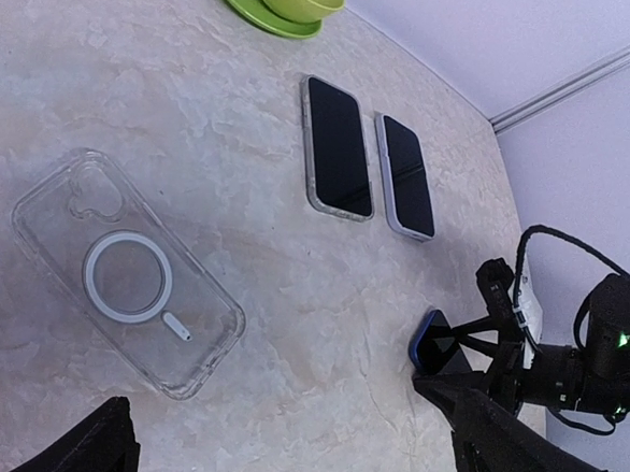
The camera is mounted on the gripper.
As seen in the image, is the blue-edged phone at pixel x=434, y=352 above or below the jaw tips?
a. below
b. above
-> b. above
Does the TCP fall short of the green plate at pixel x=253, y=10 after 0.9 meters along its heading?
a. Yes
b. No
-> b. No
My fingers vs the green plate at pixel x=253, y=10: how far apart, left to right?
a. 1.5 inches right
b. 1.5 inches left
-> b. 1.5 inches left
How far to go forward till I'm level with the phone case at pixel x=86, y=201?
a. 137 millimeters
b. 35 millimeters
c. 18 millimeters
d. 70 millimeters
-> a. 137 millimeters
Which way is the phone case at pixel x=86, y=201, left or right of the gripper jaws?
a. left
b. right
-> a. left
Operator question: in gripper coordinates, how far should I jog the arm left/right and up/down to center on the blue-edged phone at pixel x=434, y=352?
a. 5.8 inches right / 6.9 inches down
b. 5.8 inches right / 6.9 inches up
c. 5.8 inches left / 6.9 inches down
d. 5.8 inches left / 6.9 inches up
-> a. 5.8 inches right / 6.9 inches down
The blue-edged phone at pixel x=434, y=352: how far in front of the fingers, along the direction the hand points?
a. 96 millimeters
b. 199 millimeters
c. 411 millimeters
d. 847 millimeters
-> b. 199 millimeters
